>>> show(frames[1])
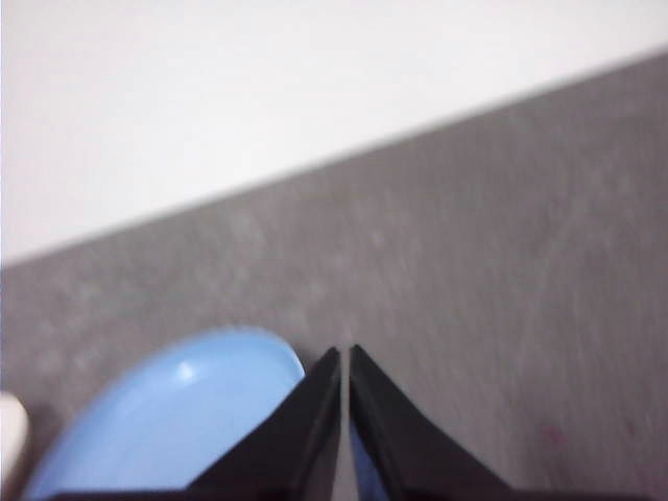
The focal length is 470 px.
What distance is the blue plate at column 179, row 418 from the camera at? 35.6 cm or so.
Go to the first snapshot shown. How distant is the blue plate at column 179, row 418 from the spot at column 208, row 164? About 45.3 cm, straight-line.
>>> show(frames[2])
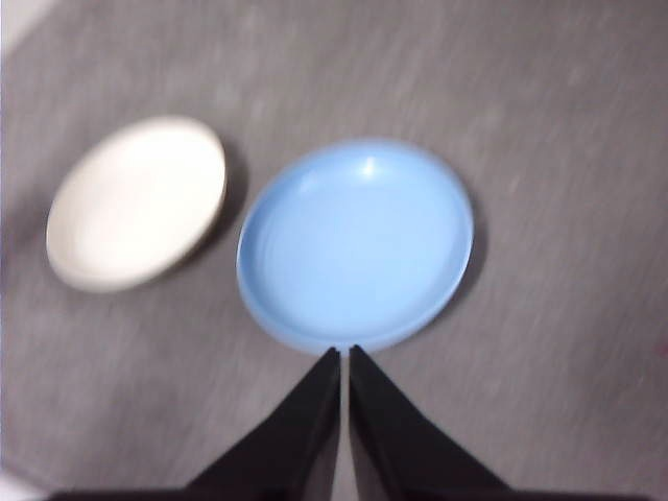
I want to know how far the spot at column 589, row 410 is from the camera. About 30.8 cm from the camera.
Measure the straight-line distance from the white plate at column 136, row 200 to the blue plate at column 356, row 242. Looks like 25.1 cm.
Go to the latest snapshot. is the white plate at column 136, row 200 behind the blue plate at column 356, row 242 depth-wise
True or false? True
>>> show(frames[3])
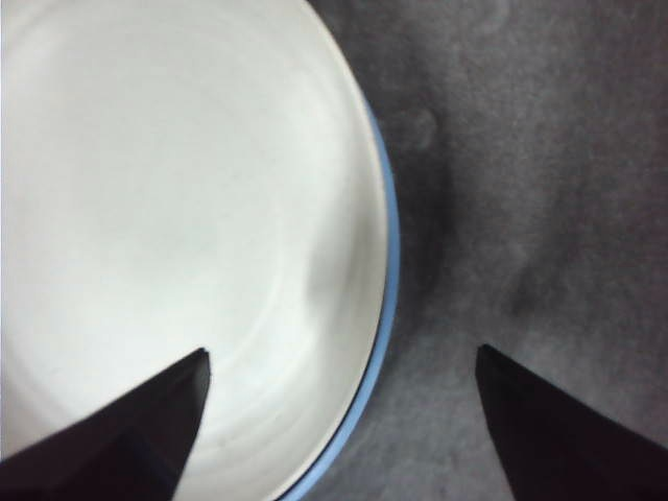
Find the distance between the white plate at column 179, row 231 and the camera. Somewhere near 17.6 cm.
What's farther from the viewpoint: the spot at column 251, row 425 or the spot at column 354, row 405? It's the spot at column 251, row 425.
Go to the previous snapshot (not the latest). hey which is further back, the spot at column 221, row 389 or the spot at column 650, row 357 The spot at column 221, row 389 is more distant.
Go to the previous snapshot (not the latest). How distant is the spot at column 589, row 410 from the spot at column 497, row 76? Estimated: 31.2 cm.
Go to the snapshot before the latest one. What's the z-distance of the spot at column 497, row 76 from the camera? Looks like 45.9 cm.
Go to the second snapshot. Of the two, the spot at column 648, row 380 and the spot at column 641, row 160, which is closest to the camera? The spot at column 648, row 380 is closer to the camera.
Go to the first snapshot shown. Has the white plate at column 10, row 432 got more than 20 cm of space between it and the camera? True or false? True
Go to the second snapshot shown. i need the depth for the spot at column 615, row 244 I'd estimate 35.4 cm.
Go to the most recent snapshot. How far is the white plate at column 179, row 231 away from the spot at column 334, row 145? Roughly 6.9 cm.
